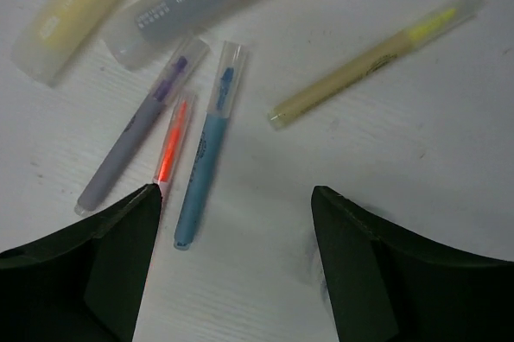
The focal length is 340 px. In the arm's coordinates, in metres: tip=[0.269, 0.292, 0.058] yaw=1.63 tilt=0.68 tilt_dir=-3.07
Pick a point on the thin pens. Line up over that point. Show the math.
Thin pens: pixel (202, 169)
Where the gripper would land: (237, 169)
Error right in the image ≈ -0.019 m
Error up in the image ≈ 0.001 m
Image right, in the arm's axes = (cos(yaw), sin(yaw)) = (cos(1.63), sin(1.63)) = (-0.059, 0.998)
Image up, in the arm's axes = (-sin(yaw), cos(yaw)) = (-0.998, -0.059)
Move = error right × image right + error up × image up = -0.019 × (-0.059, 0.998) + 0.001 × (-0.998, -0.059) = (0.000, -0.019) m
New position = tip + move = (0.269, 0.292) + (0.000, -0.019) = (0.269, 0.273) m
Length of the move = √(0.000² + (-0.019)²) = 0.019 m
Lined up before moving (within 0.02 m)? 0.019 < 0.02, so yes
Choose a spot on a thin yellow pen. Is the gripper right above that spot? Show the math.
Thin yellow pen: pixel (376, 60)
Where the gripper would land: (237, 169)
Error right in the image ≈ 0.072 m
Error up in the image ≈ 0.058 m
Image right, in the arm's axes = (cos(yaw), sin(yaw)) = (cos(1.63), sin(1.63)) = (-0.059, 0.998)
Image up, in the arm's axes = (-sin(yaw), cos(yaw)) = (-0.998, -0.059)
Move = error right × image right + error up × image up = 0.072 × (-0.059, 0.998) + 0.058 × (-0.998, -0.059) = (-0.062, 0.068) m
New position = tip + move = (0.269, 0.292) + (-0.062, 0.068) = (0.207, 0.360) m
Length of the move = √((-0.062)² + 0.068²) = 0.092 m
Lined up (within 0.02 m)? 0.092 ≥ 0.02, so no
